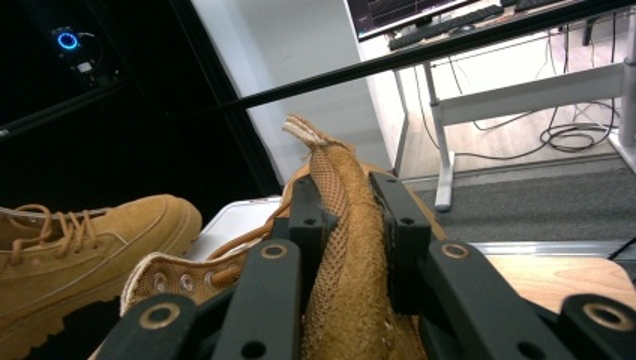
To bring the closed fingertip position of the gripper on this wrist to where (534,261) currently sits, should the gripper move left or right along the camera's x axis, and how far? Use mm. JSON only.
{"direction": "right", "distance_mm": 287}

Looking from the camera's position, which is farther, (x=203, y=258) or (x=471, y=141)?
(x=471, y=141)

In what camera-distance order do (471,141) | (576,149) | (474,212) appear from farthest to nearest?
1. (471,141)
2. (576,149)
3. (474,212)

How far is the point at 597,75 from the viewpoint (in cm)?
134.5

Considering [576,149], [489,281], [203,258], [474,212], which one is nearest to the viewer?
[489,281]

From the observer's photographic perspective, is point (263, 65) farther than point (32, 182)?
Yes

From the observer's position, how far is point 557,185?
54.81 inches

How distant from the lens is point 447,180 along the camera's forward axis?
5.341 feet

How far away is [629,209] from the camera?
1.172m

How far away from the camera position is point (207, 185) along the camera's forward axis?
1597 millimetres

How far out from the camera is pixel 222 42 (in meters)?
1.652

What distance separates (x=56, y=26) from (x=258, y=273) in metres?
1.530

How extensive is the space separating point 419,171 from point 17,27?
5.938 feet

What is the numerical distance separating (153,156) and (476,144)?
1.697 m

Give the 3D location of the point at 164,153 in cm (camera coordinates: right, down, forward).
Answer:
(-68.7, -12.0, 146.5)

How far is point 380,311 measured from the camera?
0.235 ft

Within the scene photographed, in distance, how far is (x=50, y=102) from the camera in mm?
1145

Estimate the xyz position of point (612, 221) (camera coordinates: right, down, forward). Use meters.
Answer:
(1.059, 0.147, 1.155)

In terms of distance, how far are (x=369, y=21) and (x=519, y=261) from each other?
1.329 meters

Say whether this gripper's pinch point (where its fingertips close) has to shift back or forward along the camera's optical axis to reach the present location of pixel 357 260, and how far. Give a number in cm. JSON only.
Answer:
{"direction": "back", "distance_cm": 3.4}

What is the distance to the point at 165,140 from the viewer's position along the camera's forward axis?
145.6 centimetres

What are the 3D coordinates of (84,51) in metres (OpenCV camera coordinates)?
(-0.865, -0.480, 1.205)

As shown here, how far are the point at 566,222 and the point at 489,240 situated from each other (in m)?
0.279

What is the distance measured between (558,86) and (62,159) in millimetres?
2028

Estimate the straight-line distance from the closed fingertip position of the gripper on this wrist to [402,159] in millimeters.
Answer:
1964

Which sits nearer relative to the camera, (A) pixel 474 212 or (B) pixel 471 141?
(A) pixel 474 212

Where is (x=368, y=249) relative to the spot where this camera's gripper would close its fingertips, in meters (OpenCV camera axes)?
(0.004, 0.009, -0.032)
